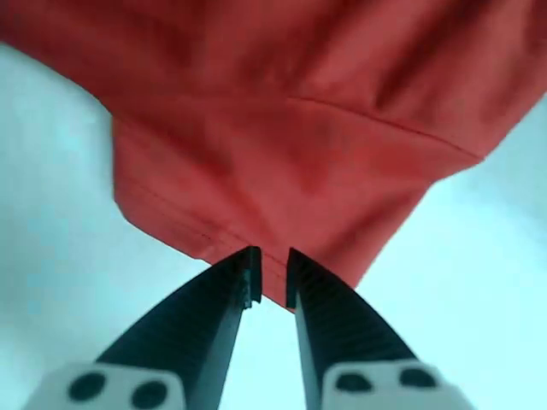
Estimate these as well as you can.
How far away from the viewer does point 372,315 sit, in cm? Roughly 9.7 centimetres
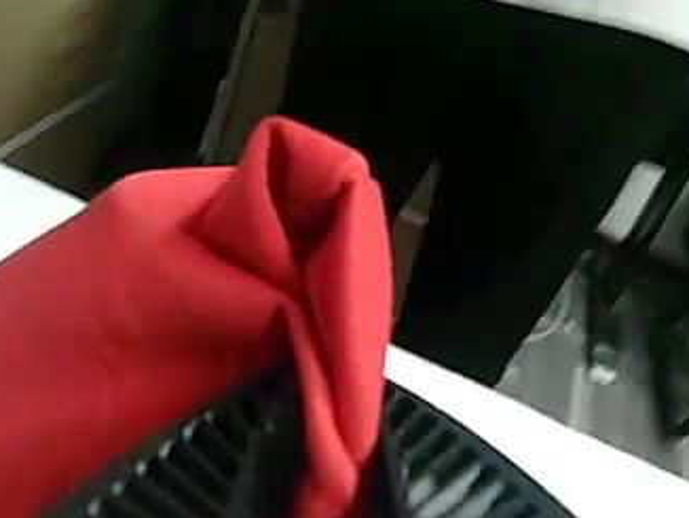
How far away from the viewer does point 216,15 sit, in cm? Roughly 225.6 centimetres
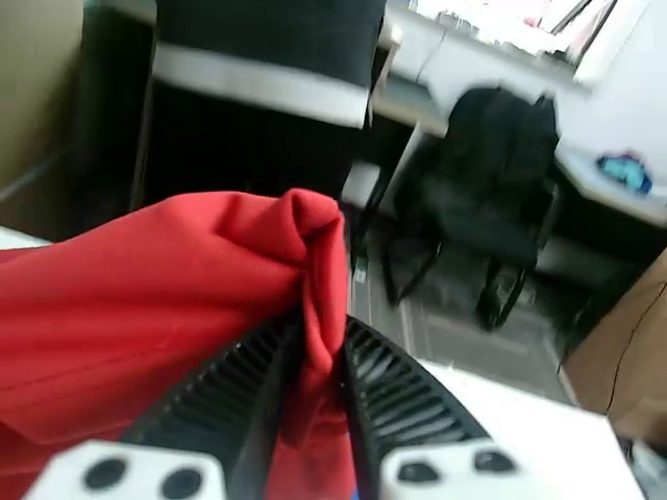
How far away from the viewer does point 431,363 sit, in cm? Roughly 177.1 centimetres
